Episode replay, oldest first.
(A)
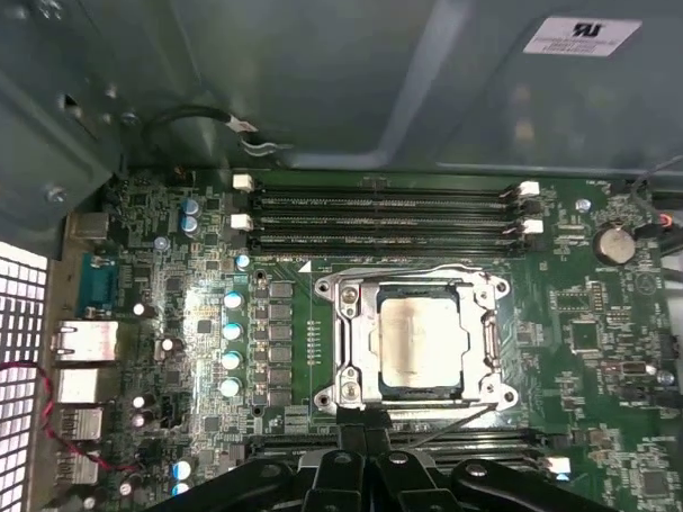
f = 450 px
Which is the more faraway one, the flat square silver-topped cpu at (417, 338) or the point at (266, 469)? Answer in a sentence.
The flat square silver-topped cpu at (417, 338) is farther.
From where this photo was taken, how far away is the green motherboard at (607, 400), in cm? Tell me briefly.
Estimated at 23.4 centimetres.
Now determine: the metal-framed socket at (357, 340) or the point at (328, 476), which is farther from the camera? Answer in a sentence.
That would be the metal-framed socket at (357, 340).
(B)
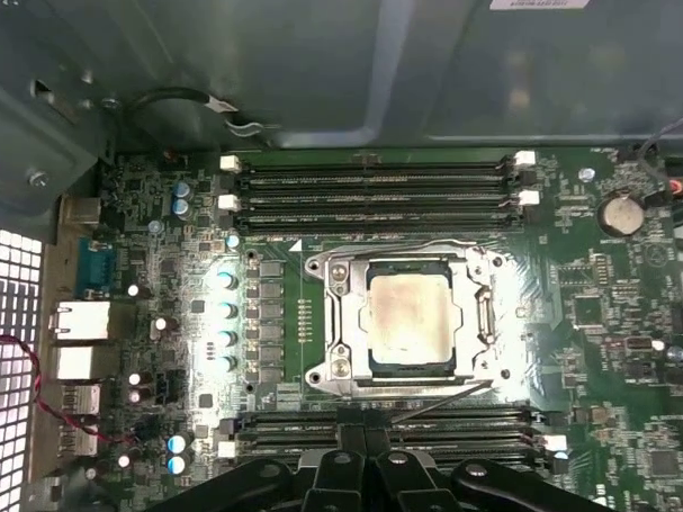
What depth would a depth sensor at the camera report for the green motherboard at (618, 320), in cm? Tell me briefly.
About 23.0 centimetres.
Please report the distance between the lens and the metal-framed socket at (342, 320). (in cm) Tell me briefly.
About 22.1 centimetres from the camera.
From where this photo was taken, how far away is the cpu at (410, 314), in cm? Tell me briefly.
About 22.0 centimetres from the camera.
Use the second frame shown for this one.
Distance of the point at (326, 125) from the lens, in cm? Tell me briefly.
22.5 centimetres or so.
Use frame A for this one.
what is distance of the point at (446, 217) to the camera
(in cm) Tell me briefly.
Around 24.2 centimetres.
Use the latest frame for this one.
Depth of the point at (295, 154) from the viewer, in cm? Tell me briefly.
Roughly 24.1 centimetres.
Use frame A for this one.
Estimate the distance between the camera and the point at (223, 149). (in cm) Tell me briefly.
Depth: 21.8 centimetres.
